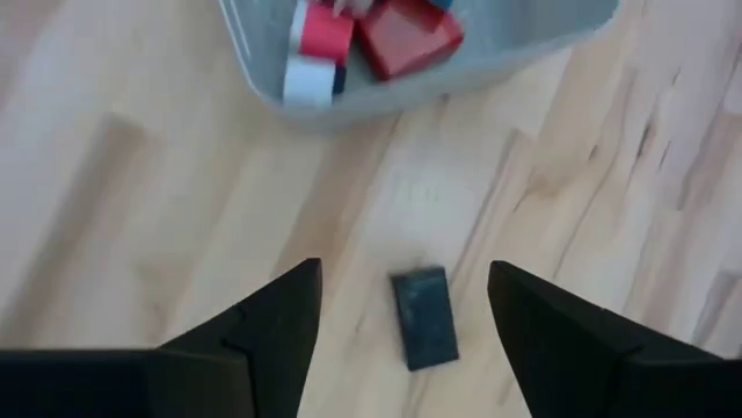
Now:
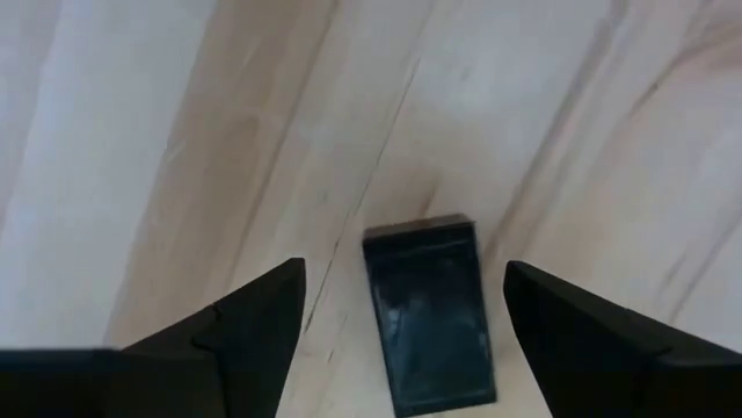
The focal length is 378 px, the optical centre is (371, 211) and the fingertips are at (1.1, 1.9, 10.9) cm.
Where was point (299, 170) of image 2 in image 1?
[357, 244]
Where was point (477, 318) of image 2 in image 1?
[448, 314]
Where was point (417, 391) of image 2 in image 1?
[420, 354]
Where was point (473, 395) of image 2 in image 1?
[448, 356]
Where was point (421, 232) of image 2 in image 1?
[418, 272]
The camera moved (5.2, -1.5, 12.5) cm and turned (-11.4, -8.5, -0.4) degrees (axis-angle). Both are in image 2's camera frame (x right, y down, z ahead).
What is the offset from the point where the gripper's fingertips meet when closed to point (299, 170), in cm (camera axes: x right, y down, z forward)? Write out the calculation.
Same point in image 1: (357, 244)
Lens distortion: small
With the camera's turn undone = (357, 244) rotated by (11.4, 8.5, 0.4) degrees = (414, 168)
Disparity in x = 414 - 299 = 115 px
Pixels from centre = 414 - 371 = 43 px
Depth = (focal length * move right - pixels from centre * move ahead) / disparity = (378 * 5.2 - 43 * 12.5) / 115 = (1965.6 - 537.5) / 115 = 1428.1 / 115 = 12.4 cm
Right of the camera = (x - centre x) * depth / focal length = (299 - 371) * 12.4 / 378 = -2.4 cm
Down from the camera = (y - centre y) * depth / focal length = (170 - 211) * 12.4 / 378 = -1.3 cm
Offset = (right, down, depth) - fingertips = (-2.4, -1.3, 12.4) - (1.1, 1.9, 10.9) = (-3.5, -3.2, 1.5) cm
Is that point where the fingertips would close? no
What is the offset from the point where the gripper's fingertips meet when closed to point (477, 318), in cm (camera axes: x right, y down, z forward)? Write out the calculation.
Same point in image 1: (448, 314)
Lens distortion: small
With the camera's turn undone = (448, 314) rotated by (11.4, 8.5, 0.4) degrees = (505, 240)
Disparity in y = 240 - 318 = -78 px
Pixels from centre = 240 - 211 = 29 px
Depth = (focal length * move down - pixels from centre * move ahead) / disparity = (378 * (-1.5) - 29 * 12.5) / (-78) = (-567 - 362.5) / (-78) = -929.5 / (-78) = 11.9 cm
Right of the camera = (x - centre x) * depth / focal length = (477 - 371) * 11.9 / 378 = 3.3 cm
Down from the camera = (y - centre y) * depth / focal length = (318 - 211) * 11.9 / 378 = 3.4 cm
Offset = (right, down, depth) - fingertips = (3.3, 3.4, 11.9) - (1.1, 1.9, 10.9) = (2.2, 1.5, 1.0) cm
Is that point where the fingertips would close? maybe
